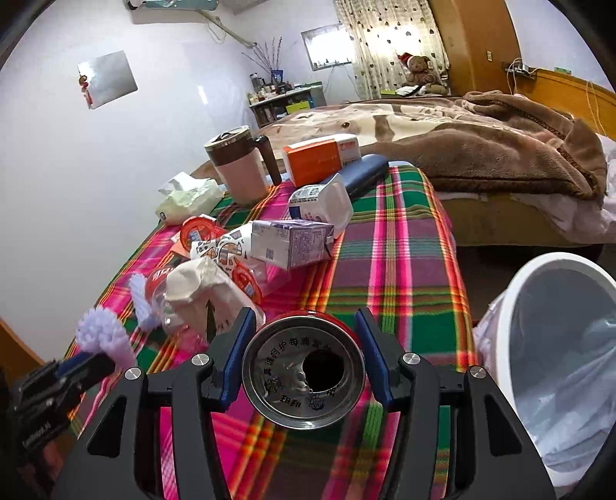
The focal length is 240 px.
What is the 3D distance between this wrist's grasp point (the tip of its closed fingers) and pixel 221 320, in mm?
81

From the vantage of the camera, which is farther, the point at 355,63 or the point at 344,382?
the point at 355,63

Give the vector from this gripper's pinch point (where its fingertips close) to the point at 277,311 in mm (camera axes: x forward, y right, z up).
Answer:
(88, -24, -16)

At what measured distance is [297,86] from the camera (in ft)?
7.072

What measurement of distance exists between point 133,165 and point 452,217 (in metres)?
1.626

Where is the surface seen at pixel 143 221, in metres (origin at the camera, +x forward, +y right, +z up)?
(1.250, -1.001, 0.214)

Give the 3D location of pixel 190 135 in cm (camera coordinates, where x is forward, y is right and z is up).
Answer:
(152.1, -85.7, 92.3)

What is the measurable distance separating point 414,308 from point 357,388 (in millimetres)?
112

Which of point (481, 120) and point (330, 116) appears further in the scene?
point (330, 116)

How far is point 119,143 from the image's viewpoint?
0.999 meters

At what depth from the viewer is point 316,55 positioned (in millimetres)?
1906

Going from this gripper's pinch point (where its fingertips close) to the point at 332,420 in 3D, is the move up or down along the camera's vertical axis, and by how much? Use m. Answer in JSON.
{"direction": "down", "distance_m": 0.033}

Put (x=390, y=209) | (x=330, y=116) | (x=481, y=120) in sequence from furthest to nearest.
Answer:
1. (x=330, y=116)
2. (x=481, y=120)
3. (x=390, y=209)

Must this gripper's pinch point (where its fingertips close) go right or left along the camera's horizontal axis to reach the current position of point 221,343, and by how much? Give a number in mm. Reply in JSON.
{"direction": "left", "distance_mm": 33}

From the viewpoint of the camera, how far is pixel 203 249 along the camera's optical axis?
234mm

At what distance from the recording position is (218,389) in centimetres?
6.7

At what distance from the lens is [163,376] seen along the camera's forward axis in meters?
0.067

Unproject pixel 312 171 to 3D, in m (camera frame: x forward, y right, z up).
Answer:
(0.379, 0.017, 0.140)

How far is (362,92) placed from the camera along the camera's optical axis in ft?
6.634

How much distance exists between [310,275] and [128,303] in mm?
294

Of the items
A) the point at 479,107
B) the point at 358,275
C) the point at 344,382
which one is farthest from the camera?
the point at 479,107

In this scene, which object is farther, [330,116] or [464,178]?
[330,116]

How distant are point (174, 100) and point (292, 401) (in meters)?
1.971

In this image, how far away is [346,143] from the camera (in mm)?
365

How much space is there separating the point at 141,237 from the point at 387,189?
1462 mm

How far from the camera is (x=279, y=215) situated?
35.3 centimetres

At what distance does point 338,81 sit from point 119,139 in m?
2.203
